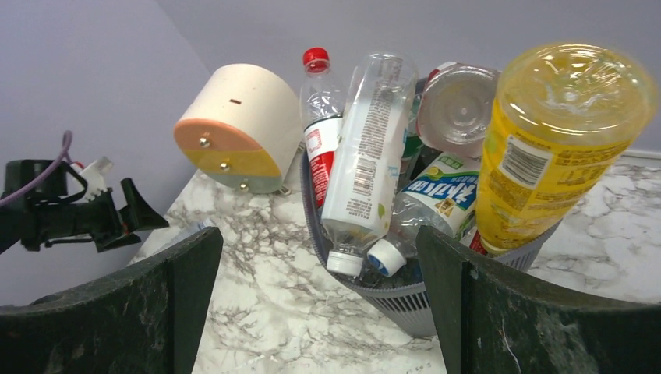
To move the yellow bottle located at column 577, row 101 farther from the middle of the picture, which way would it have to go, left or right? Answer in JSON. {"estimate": "right"}
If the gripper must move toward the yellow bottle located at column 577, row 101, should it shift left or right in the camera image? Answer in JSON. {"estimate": "right"}
